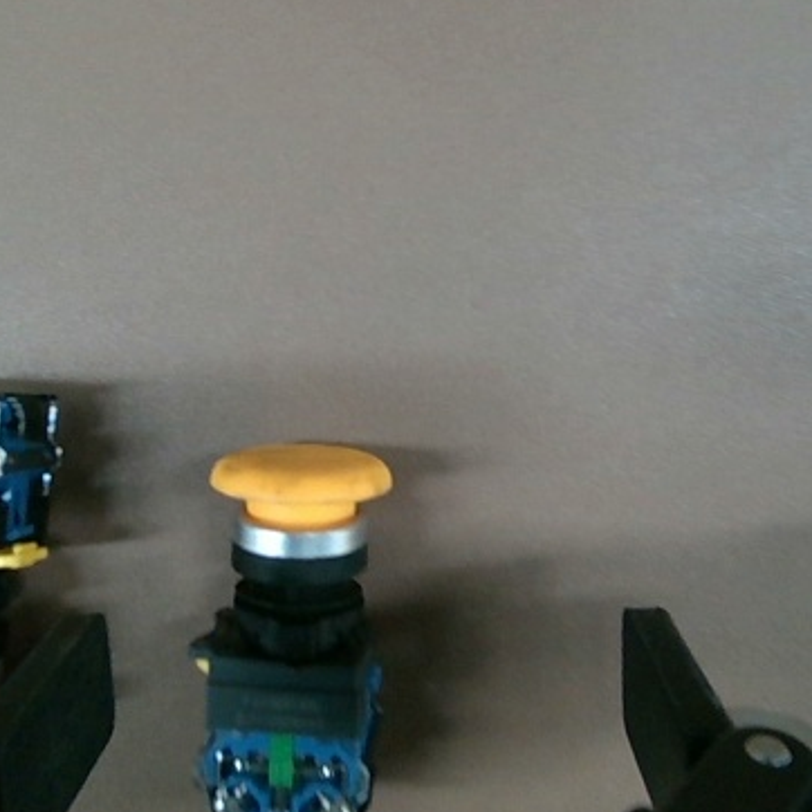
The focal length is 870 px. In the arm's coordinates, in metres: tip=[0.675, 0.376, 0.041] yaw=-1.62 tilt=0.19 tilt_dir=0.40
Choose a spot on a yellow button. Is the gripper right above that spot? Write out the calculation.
Yellow button: at (297, 487)
Going straight down, the gripper lands at: (393, 569)
Gap right in the picture ≈ -0.016 m
Gap up in the picture ≈ 0.024 m
Picture right, in the arm's axes = (cos(yaw), sin(yaw)) = (cos(-1.62), sin(-1.62)) = (-0.049, -0.999)
Picture up, in the arm's axes = (-sin(yaw), cos(yaw)) = (0.999, -0.049)
Move = gap right × picture right + gap up × picture up = -0.016 × (-0.049, -0.999) + 0.024 × (0.999, -0.049) = (0.025, 0.015) m
Target = tip + move = (0.675, 0.376) + (0.025, 0.015) = (0.700, 0.391) m
Length of the move = √(0.025² + 0.015²) = 0.029 m
Lined up (within 0.02 m)? 0.029 ≥ 0.02, so no
